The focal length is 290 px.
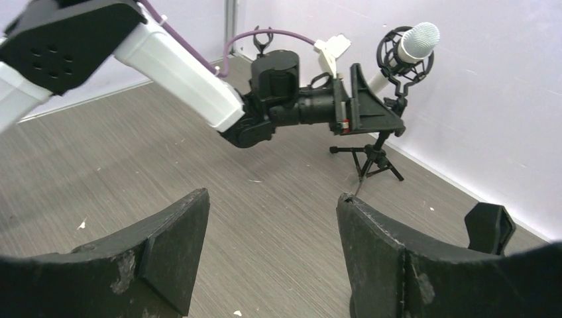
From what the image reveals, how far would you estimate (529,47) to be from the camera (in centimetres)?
47.4

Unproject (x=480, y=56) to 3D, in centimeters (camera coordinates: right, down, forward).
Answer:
(37.4, -19.6, 52.3)

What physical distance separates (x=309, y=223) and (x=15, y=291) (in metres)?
0.480

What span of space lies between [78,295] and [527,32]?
0.657 metres

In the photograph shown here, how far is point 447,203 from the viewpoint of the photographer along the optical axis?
1.916 ft

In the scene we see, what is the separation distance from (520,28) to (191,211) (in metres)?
0.613

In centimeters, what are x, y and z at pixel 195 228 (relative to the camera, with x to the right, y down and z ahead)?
(-3.6, 2.9, 12.6)

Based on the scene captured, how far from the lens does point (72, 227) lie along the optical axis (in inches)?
17.31

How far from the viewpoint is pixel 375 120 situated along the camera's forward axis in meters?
0.433

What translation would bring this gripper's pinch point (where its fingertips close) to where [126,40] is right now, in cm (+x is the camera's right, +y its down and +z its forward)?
(-15.1, -14.3, 14.1)

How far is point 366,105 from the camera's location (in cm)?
43.0

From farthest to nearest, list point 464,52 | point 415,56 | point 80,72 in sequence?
point 464,52 > point 415,56 > point 80,72

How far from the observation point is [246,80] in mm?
823

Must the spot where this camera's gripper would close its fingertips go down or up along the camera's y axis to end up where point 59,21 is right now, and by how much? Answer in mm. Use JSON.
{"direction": "up", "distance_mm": 142}

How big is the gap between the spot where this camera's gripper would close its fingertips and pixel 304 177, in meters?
0.438

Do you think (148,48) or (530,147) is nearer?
(148,48)

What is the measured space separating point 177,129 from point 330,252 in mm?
415

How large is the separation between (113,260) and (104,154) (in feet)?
1.894

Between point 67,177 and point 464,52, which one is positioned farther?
point 464,52

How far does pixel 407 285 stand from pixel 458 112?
636 millimetres

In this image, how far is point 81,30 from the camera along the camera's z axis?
261mm

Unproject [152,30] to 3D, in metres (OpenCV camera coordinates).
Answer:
(-0.131, -0.138, 0.298)

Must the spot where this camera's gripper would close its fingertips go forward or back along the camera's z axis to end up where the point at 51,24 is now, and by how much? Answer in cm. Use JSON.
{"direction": "forward", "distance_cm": 10.0}

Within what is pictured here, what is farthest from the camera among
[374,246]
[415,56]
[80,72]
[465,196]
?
[465,196]

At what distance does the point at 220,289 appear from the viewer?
1.332 ft

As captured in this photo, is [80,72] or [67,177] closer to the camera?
[80,72]

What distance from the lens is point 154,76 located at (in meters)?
0.333
